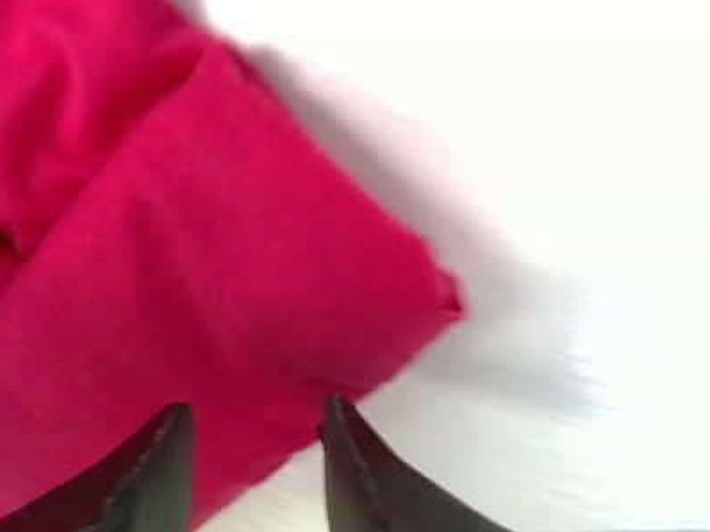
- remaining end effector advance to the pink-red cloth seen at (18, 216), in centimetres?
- About 6.6cm along the axis.
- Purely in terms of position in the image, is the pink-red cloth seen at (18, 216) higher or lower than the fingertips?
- The pink-red cloth seen at (18, 216) is higher in the image.
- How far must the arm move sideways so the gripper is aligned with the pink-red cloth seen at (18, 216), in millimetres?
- My estimate is 67mm left.
